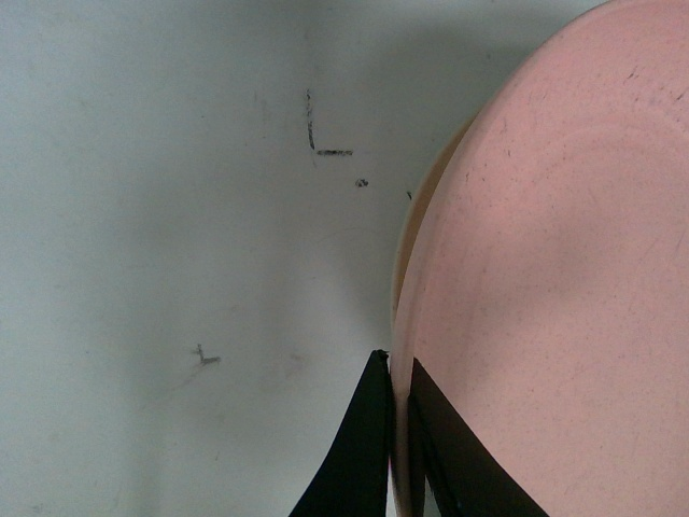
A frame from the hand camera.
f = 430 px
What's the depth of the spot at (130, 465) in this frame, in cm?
17.6 cm
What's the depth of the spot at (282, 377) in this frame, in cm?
18.7 cm
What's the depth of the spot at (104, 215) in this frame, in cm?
17.7 cm
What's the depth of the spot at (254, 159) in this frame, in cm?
18.8 cm
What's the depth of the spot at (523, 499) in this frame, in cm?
6.1 cm
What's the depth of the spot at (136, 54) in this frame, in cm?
18.1 cm
